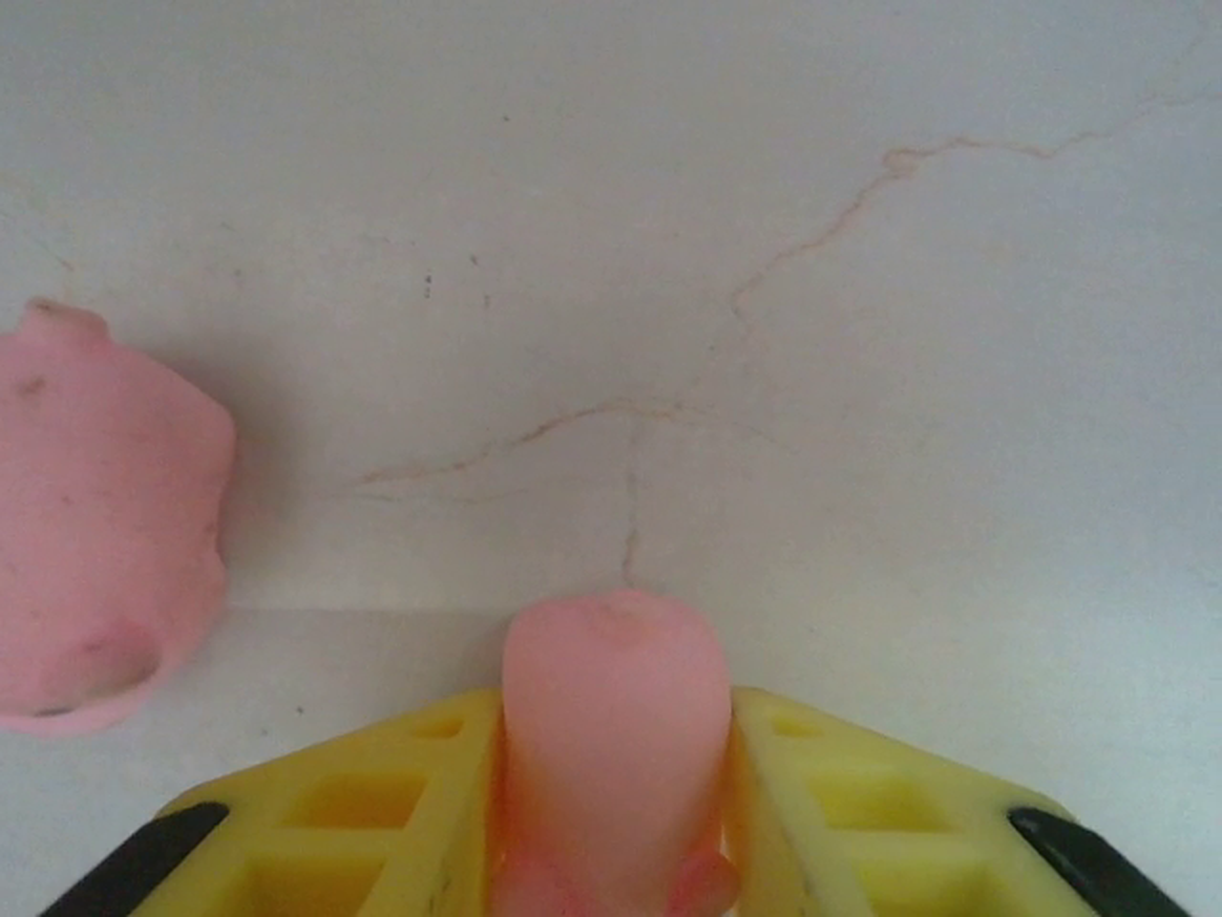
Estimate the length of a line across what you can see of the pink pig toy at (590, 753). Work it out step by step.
Real size ~ 2.4 cm
Edges: (508, 753), (722, 753)
Size in pixels = 722 - 508 = 214 px
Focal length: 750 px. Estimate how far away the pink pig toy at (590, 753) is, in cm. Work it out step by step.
Depth = focal length * real size / size in pixels = 750 * 2.4 / 214 = 8.4 cm
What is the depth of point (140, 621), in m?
0.08
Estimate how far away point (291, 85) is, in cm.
9.3
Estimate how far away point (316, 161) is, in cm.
9.4
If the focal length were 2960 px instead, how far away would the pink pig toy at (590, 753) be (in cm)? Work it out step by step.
Depth = focal length * real size / size in pixels = 2960 * 2.4 / 214 = 33.2 cm
